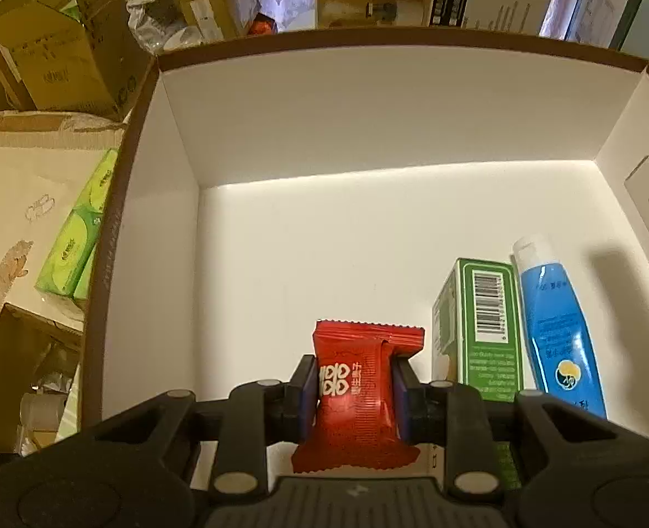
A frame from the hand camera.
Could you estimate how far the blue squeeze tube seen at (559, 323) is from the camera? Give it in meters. The camera's distance to the blue squeeze tube seen at (559, 323) comes out to 0.215 m.
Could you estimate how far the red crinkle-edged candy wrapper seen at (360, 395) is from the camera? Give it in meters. The camera's distance to the red crinkle-edged candy wrapper seen at (360, 395) comes out to 0.124 m.
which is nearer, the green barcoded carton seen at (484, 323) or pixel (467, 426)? Between the green barcoded carton seen at (484, 323) and pixel (467, 426), the lens is nearest to pixel (467, 426).
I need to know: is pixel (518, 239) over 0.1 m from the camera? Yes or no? Yes.
